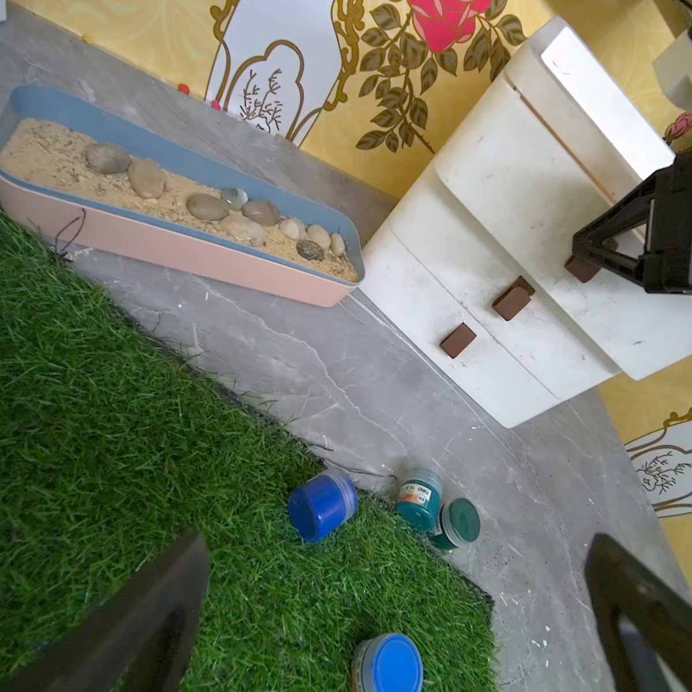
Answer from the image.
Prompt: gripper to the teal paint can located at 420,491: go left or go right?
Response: With the gripper as reference, the teal paint can located at 420,491 sits to the right.

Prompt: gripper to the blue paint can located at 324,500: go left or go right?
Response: With the gripper as reference, the blue paint can located at 324,500 sits to the left.

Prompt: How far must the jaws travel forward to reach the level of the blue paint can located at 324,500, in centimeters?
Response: Counting only the direction the gripper points, the blue paint can located at 324,500 is ahead of the jaw tips by 10.9 cm.

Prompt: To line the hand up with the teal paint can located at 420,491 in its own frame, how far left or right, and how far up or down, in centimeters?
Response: To center the teal paint can located at 420,491 on the tool axis, the gripper moves 2.3 cm right and 15.0 cm down.

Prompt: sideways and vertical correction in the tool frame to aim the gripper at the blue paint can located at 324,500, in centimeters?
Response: Aligning the claw with the blue paint can located at 324,500 in gripper coordinates takes 4.1 cm left and 10.7 cm down.

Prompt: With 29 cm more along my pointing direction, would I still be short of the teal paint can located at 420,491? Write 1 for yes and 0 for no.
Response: 0

